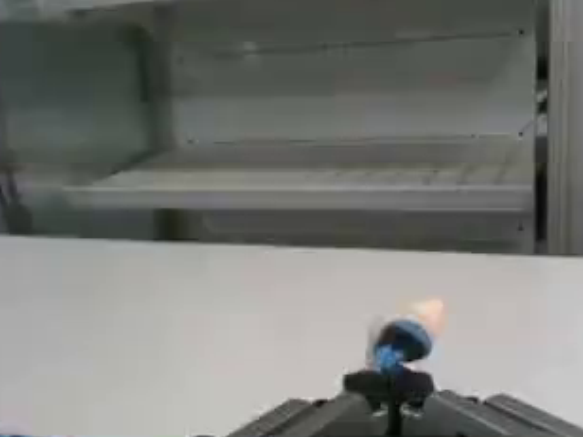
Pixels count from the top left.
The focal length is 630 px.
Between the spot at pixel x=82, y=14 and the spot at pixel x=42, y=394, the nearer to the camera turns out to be the spot at pixel x=42, y=394.
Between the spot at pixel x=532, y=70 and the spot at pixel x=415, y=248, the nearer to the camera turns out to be the spot at pixel x=532, y=70.
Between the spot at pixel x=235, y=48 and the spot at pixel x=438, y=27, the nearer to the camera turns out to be the spot at pixel x=438, y=27.
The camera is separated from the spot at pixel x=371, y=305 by 47 centimeters.
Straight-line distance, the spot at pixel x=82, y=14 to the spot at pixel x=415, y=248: 84 centimeters.
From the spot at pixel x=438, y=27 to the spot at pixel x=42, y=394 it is 108 centimeters.
